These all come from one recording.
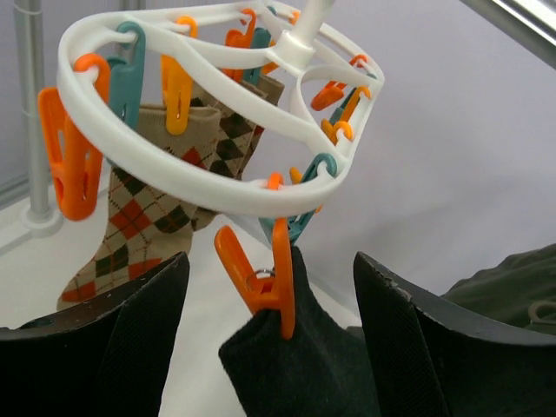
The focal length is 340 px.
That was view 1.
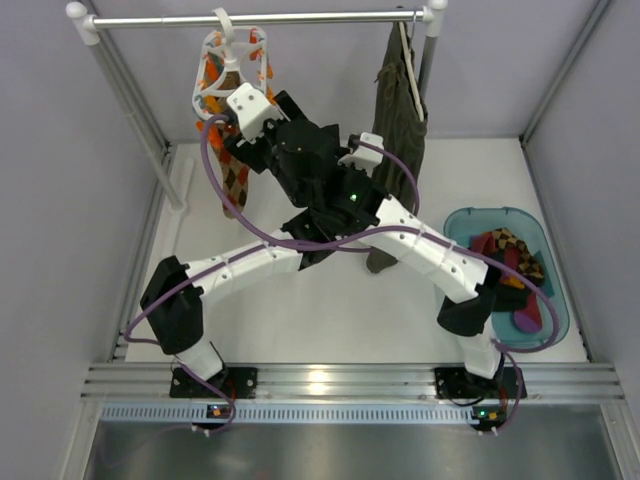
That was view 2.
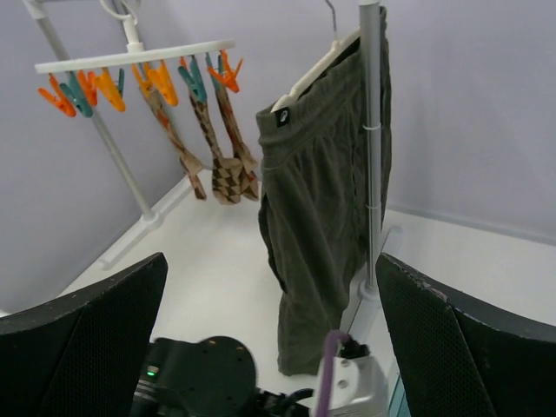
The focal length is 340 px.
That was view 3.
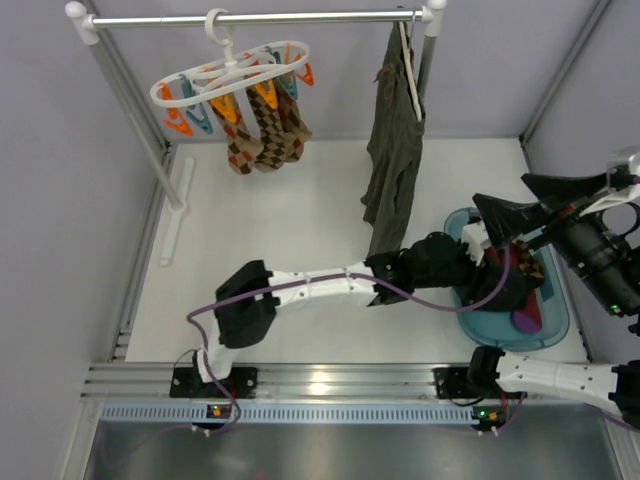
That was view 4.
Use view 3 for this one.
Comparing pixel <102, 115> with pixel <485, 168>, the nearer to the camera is pixel <485, 168>.
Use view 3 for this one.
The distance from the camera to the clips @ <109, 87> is 19.6 inches.
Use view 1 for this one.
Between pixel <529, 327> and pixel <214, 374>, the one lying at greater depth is pixel <214, 374>.
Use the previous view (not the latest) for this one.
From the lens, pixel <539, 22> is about 20.4 inches away.
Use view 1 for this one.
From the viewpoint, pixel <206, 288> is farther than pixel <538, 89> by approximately 8.4 inches.
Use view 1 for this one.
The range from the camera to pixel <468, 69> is 17.4 inches.
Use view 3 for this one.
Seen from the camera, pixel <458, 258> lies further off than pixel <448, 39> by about 5.5 inches.
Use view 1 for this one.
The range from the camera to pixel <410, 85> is 19.0 inches.
